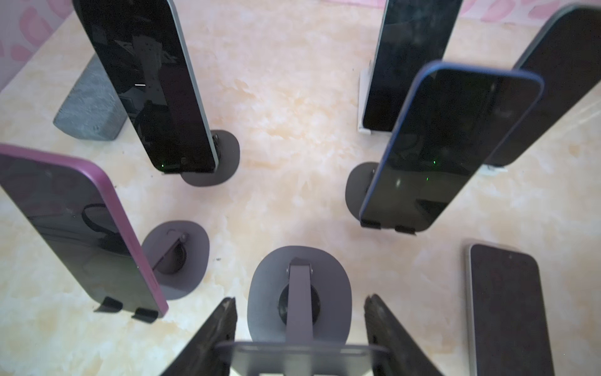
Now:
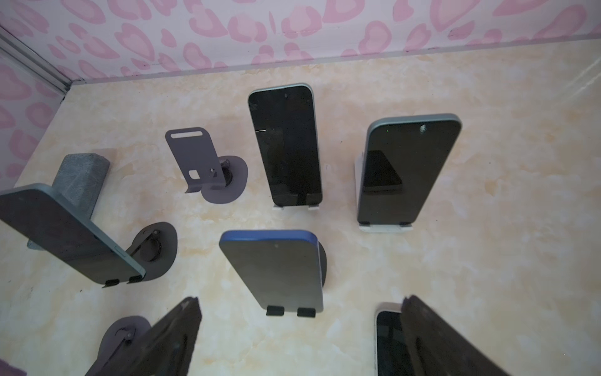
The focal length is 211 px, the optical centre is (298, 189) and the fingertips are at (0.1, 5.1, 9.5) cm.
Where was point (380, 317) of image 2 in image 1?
[472, 250]
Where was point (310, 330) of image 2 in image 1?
[395, 256]
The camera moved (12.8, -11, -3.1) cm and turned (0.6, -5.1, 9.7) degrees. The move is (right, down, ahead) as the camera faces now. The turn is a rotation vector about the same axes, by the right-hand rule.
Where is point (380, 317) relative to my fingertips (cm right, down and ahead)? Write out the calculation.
Match in image 1: (472, 250)
Lens distortion: small
With the camera's turn undone = (472, 250) rotated by (-0.6, 5.1, -9.7) degrees = (516, 223)
Parallax in x = 516 - 380 = 136 px
Pixels from centre = 516 - 298 = 218 px
Depth = (focal length * move right - pixels from centre * move ahead) / parallax = (211 * 12.8 - 218 * (-3.1)) / 136 = (2700.8 - (-675.8)) / 136 = 3376.6 / 136 = 24.8 cm
Right of the camera ~ 9.7 cm
Down from the camera ~ 14.0 cm
From the fingertips = (right, down, depth) - fingertips = (9.7, 14.0, 24.8) - (0.1, 5.1, 9.5) = (9.6, 8.9, 15.3) cm
Is that point where the fingertips would close? no
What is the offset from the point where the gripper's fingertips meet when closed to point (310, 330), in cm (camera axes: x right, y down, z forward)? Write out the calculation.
Match in image 1: (395, 256)
Lens distortion: small
With the camera's turn undone = (395, 256) rotated by (-0.6, 5.1, -9.7) degrees = (430, 242)
Parallax in x = 430 - 310 = 120 px
Pixels from centre = 430 - 298 = 132 px
Depth = (focal length * move right - pixels from centre * move ahead) / parallax = (211 * 12.8 - 132 * (-3.1)) / 120 = (2700.8 - (-409.2)) / 120 = 3110 / 120 = 25.9 cm
Right of the camera ~ 1.6 cm
Down from the camera ~ 16.2 cm
From the fingertips = (right, down, depth) - fingertips = (1.6, 16.2, 25.9) - (0.1, 5.1, 9.5) = (1.5, 11.1, 16.4) cm
Is that point where the fingertips would close? no
